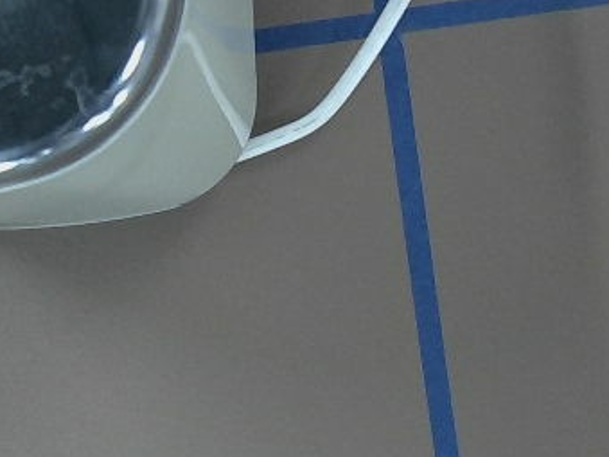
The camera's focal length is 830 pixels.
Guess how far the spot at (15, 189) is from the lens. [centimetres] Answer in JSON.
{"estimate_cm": 17.5}
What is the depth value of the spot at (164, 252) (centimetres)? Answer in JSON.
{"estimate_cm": 34.9}
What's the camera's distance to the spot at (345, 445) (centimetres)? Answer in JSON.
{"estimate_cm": 34.4}
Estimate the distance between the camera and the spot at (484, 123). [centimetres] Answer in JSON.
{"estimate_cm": 34.3}
